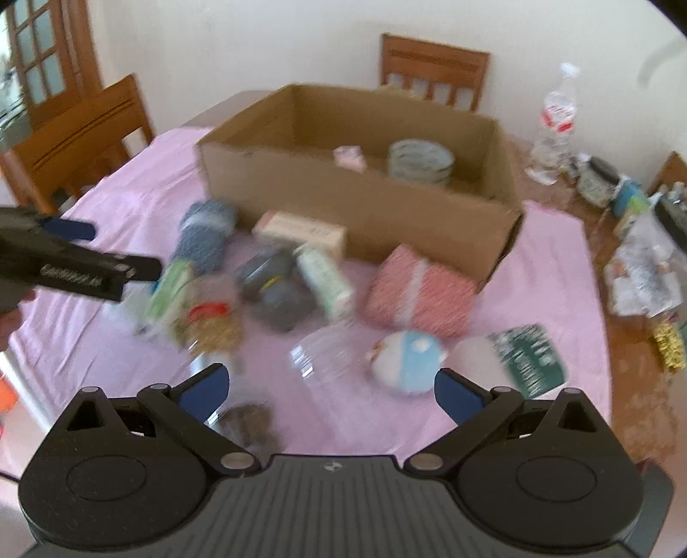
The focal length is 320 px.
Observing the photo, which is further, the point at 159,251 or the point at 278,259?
the point at 159,251

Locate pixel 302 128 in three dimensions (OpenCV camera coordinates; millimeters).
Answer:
(-47, -248, 432)

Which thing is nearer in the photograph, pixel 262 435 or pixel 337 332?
pixel 262 435

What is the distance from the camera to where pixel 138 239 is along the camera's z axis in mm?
330

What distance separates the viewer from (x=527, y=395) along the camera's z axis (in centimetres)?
17.9

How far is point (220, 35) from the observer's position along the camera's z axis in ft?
3.265

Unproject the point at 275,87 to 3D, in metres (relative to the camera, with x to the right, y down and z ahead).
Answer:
(-0.253, -0.891, 1.157)

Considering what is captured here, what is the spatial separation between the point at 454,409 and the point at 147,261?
204 mm

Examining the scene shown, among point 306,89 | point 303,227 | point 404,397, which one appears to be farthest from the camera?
point 306,89

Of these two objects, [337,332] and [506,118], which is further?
[506,118]

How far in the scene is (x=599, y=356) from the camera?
9.33 inches

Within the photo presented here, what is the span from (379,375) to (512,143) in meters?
0.604

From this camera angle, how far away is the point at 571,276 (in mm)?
304

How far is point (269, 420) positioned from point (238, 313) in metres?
0.113

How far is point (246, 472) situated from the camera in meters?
0.053

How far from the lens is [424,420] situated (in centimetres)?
21.2

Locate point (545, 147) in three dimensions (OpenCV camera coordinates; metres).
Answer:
(0.348, -0.242, 0.399)

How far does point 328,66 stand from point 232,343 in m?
1.232

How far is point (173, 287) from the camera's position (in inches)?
9.08

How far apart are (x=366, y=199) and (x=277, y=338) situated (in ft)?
0.432

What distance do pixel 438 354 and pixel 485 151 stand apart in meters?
0.307

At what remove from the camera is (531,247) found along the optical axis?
33.0cm

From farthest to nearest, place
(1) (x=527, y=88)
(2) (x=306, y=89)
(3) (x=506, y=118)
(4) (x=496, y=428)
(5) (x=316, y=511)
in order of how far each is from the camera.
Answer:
(3) (x=506, y=118) → (1) (x=527, y=88) → (2) (x=306, y=89) → (4) (x=496, y=428) → (5) (x=316, y=511)
